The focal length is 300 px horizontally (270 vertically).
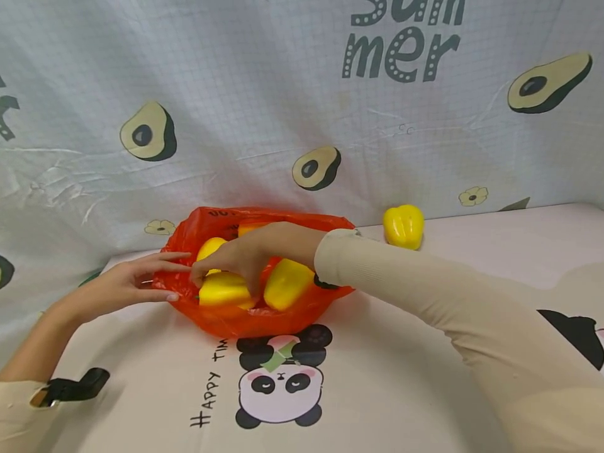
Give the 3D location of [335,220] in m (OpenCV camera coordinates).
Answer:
(0.051, -0.011, 0.451)

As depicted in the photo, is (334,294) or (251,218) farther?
(251,218)

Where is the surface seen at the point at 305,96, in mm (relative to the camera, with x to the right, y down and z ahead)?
(6, -207, 433)

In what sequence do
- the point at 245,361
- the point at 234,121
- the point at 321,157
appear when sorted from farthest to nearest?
the point at 321,157
the point at 234,121
the point at 245,361

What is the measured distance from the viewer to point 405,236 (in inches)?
20.31

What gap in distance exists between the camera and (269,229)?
1.302 ft

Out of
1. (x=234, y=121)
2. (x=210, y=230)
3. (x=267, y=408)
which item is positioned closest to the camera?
(x=267, y=408)

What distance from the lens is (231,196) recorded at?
57.5 centimetres

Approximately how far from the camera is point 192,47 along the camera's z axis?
399 mm

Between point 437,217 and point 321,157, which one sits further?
point 437,217

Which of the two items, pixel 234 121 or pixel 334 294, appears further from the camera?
pixel 234 121

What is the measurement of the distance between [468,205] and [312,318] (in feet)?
1.30

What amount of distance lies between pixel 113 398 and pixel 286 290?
27.3 centimetres

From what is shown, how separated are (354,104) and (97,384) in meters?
0.53

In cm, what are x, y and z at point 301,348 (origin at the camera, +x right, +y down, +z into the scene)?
(-0.1, 19.0, 42.4)

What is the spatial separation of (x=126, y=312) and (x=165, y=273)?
0.13 meters

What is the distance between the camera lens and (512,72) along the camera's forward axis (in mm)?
435

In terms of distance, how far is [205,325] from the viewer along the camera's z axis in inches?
17.07

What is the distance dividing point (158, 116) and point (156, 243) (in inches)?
11.50

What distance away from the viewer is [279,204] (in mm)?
580

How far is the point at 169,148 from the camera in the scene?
50.0cm

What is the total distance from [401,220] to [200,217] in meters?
0.34

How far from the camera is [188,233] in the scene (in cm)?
50.2
